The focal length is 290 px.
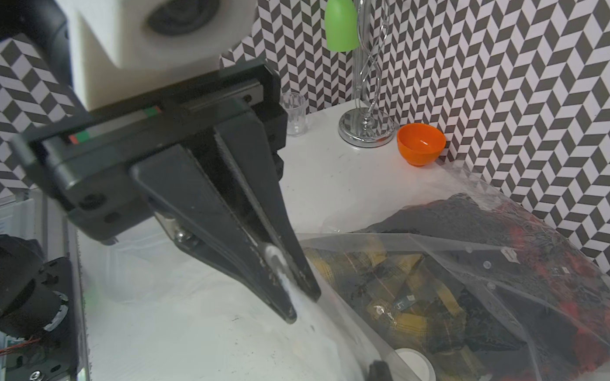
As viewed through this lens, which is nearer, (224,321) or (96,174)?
(96,174)

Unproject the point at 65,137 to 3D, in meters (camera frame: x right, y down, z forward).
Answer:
(-0.081, -0.016, 0.112)

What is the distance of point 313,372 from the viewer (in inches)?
15.24

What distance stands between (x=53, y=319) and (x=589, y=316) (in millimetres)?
783

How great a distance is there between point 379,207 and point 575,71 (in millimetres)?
360

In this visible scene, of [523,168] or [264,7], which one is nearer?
[523,168]

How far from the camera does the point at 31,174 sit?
107mm

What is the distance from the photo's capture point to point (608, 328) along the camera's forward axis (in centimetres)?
38.1

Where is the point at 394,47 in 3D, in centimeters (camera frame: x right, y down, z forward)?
(20.8, -30.2, 66.4)

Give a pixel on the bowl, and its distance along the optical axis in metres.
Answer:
(421, 146), 0.656 metres

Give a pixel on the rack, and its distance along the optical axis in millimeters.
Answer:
(365, 133), 719 millimeters

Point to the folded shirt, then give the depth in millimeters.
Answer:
(566,261), 438 millimeters

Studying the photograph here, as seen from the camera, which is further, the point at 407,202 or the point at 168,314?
the point at 407,202

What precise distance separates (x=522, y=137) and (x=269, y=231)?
0.53 m

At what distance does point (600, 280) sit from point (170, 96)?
2.071 ft

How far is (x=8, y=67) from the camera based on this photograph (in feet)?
1.74

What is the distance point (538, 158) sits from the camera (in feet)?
1.49

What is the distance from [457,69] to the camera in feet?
1.76

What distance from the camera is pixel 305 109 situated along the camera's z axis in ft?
2.70

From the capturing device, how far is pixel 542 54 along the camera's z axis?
403 mm
